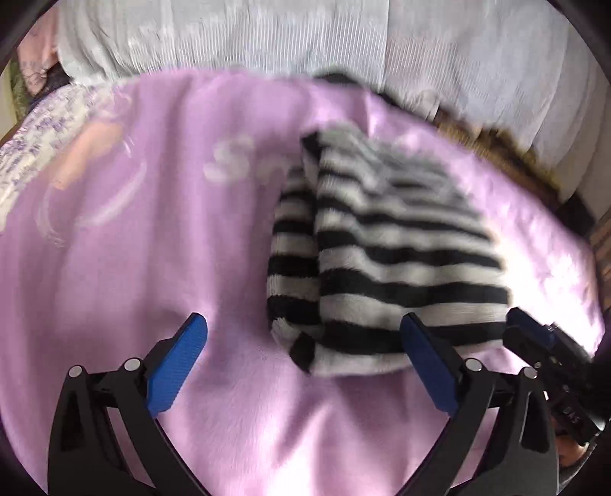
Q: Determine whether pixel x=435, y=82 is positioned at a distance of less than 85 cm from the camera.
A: Yes.
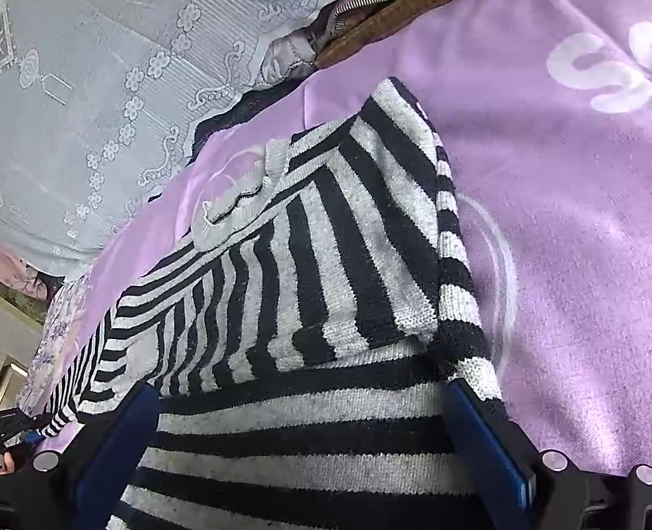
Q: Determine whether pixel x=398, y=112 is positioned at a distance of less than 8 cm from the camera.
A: No.
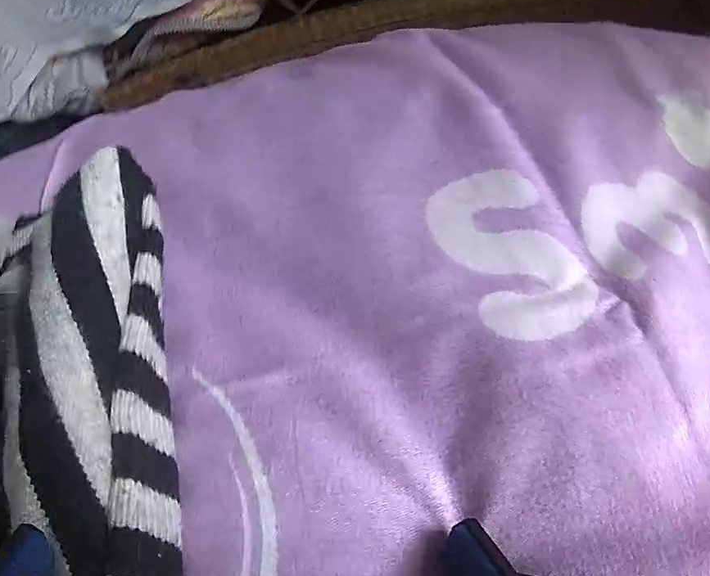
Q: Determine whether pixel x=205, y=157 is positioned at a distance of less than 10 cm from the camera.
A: No.
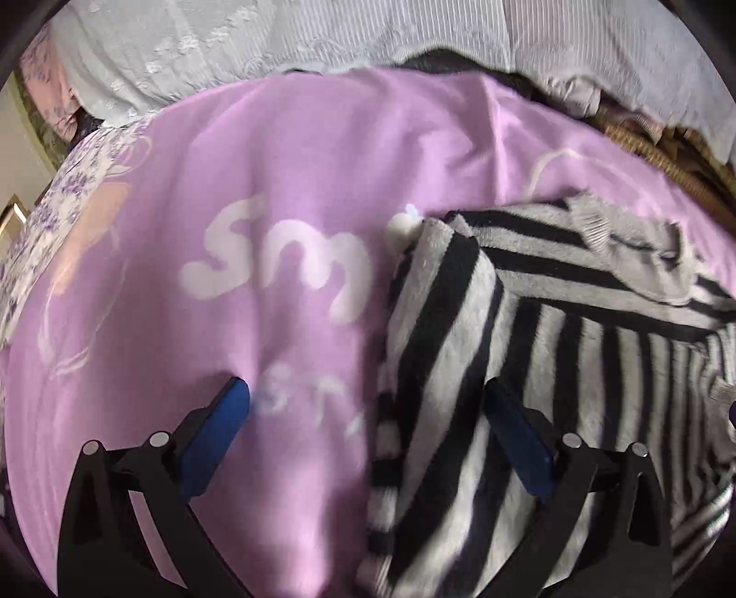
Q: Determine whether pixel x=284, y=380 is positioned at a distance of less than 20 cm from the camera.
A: Yes.
